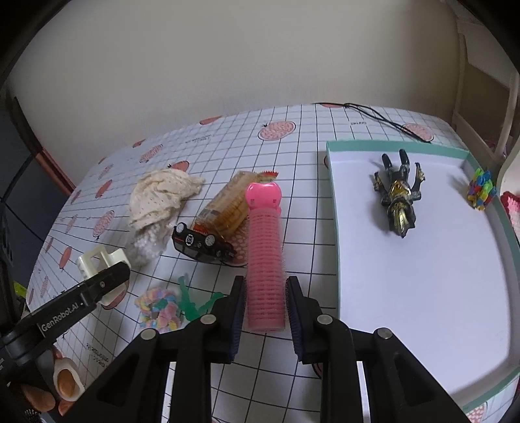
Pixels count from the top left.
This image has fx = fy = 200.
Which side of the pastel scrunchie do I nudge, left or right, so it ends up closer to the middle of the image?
left
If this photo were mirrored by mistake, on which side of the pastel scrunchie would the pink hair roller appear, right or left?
left
